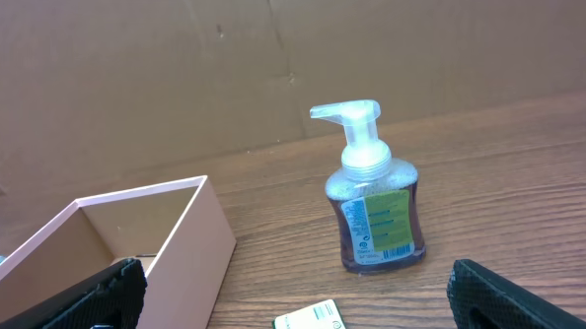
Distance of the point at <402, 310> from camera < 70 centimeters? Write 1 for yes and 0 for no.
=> 1
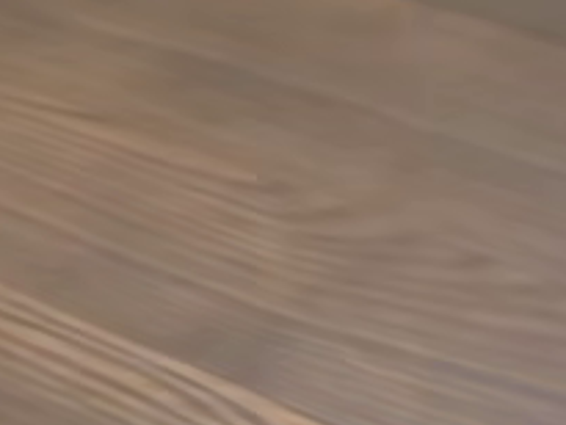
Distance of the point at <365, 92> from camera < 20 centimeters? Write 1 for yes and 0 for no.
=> 0
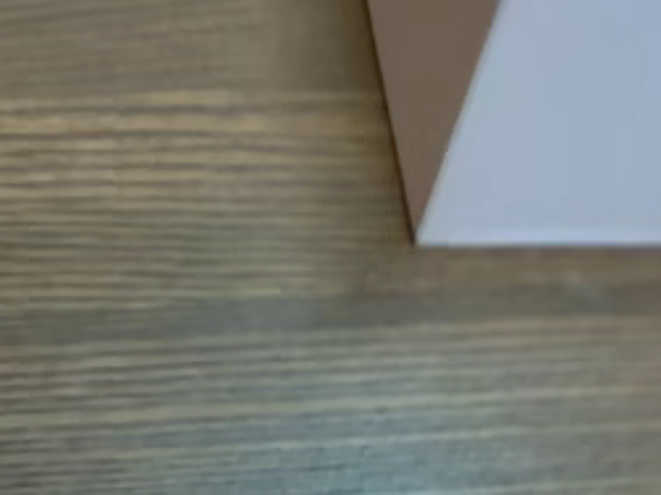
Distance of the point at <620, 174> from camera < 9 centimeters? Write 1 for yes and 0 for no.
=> 0
